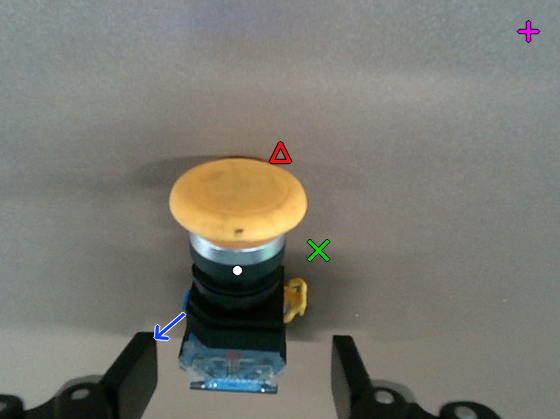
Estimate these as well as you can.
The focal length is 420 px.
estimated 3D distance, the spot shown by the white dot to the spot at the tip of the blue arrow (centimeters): 8
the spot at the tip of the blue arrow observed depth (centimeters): 18
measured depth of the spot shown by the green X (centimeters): 15
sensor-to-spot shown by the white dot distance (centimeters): 12
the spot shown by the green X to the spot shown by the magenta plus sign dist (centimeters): 9
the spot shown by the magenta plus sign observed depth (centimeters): 12
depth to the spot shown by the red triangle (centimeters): 13
